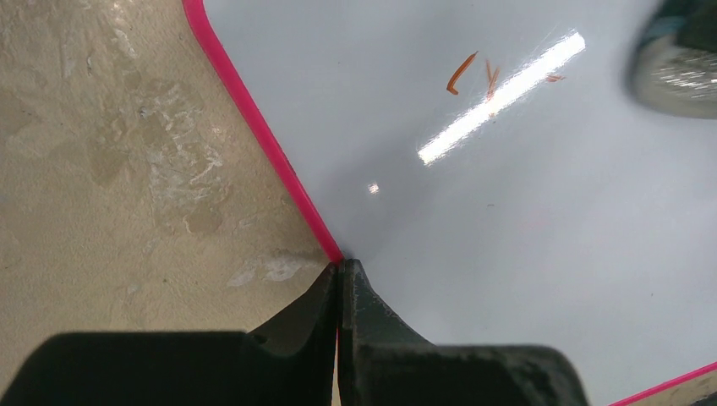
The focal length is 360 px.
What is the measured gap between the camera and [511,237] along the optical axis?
6.11 inches

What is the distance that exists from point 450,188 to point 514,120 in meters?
0.034

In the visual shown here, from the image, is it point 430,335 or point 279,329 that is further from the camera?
point 430,335

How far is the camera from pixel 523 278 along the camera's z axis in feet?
0.547

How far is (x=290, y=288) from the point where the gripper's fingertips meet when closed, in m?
0.026

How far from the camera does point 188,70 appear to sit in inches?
4.41

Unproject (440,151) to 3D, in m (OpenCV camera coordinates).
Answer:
(0.028, -0.020, 0.133)

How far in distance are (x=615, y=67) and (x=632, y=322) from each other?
139mm

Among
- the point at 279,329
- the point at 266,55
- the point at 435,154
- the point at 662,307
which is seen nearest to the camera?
the point at 279,329

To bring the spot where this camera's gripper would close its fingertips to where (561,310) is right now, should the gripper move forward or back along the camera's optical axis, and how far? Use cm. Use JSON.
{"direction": "forward", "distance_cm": 3.2}

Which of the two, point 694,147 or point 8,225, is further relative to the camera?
point 694,147

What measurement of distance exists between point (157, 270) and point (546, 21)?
16.7 centimetres

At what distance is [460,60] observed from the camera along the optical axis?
0.394 feet

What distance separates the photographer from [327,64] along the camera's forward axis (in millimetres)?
115

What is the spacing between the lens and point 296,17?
108 millimetres

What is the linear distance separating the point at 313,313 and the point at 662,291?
0.190 meters

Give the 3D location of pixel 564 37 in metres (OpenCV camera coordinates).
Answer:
(0.068, -0.057, 0.122)

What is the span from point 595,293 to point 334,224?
0.136 m

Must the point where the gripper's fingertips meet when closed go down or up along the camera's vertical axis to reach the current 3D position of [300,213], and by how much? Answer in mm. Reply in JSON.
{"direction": "up", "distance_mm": 21}

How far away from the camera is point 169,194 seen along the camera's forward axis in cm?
12.9

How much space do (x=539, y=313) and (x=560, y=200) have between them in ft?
0.204

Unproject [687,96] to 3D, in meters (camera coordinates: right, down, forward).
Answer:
(0.118, -0.040, 0.131)

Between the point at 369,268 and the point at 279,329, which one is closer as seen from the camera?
the point at 279,329

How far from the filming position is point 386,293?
15.9cm

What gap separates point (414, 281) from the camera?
0.519 ft

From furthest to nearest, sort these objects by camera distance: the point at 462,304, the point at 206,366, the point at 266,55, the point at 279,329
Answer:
the point at 462,304, the point at 266,55, the point at 279,329, the point at 206,366

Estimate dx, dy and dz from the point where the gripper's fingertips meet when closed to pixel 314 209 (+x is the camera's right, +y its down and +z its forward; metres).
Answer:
(-0.011, -0.023, -0.012)
